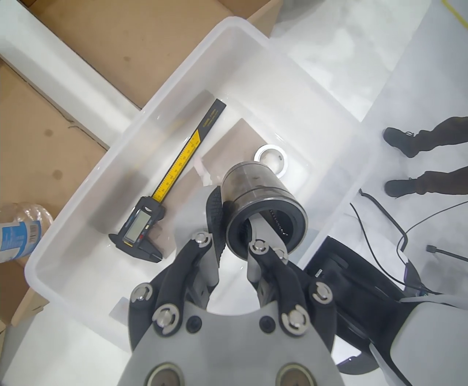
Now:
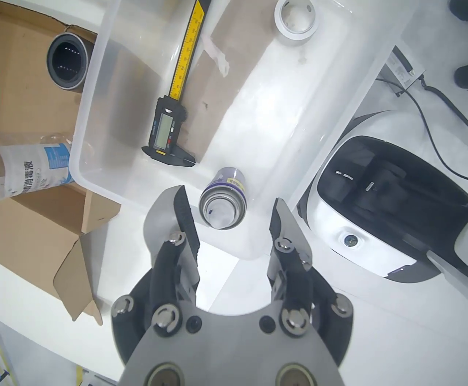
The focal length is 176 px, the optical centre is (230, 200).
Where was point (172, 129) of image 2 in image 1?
[147, 226]
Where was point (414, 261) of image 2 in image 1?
[359, 352]
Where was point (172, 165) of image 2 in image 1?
[137, 257]
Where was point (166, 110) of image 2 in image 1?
[146, 208]
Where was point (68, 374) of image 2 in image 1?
out of view
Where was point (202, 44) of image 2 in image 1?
[193, 163]
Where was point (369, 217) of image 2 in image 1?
hidden
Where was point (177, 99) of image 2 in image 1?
[159, 201]
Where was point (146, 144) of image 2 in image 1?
[115, 232]
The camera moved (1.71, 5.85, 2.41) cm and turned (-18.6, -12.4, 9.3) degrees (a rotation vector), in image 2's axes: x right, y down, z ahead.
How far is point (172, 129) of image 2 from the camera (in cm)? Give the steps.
Same point in image 1: (147, 226)
Lens distortion: small
Without the rotation = (147, 226) rotated by (18.6, 12.4, -9.3) degrees = (191, 178)
Shift in y = 178 - 129 = 49 px
Pixels from centre = 178 - 200 = -22 px
Depth = (focal length * move down - pixels from centre * move ahead) / shift = (176 * 5.85 - (-22) * 2.41) / 49 = (1029.6 - (-53.02)) / 49 = 1082.62 / 49 = 22.1 cm
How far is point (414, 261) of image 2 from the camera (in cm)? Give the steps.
Same point in image 1: (359, 352)
Lens distortion: too large to triangulate
Depth by eye ≈ 64.0 cm
